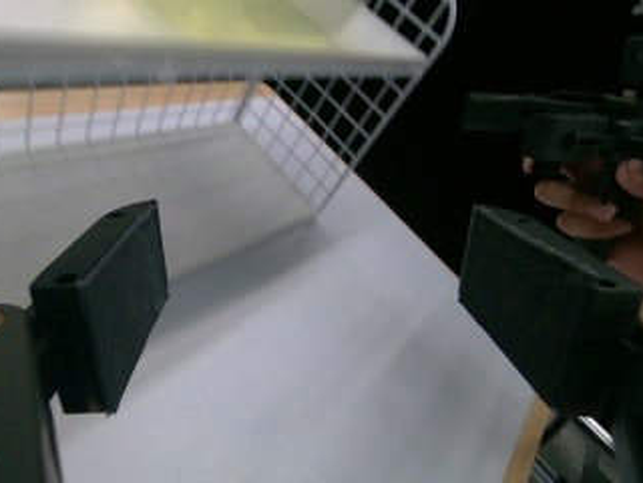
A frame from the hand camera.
Q1. Say whether the spot at pixel (91, 335) is located less than 4 centimeters from the camera that shot this. True or false?
A1. False.

Q2. Measure the spot at pixel (234, 244) to the spot at pixel (91, 335), straight line. In centimeters, please. Roughly is fine.
A2. Approx. 33 centimeters.

Q3. Depth comparison between the spot at pixel (61, 329) and the spot at pixel (27, 204): which is farther?
A3. The spot at pixel (27, 204).

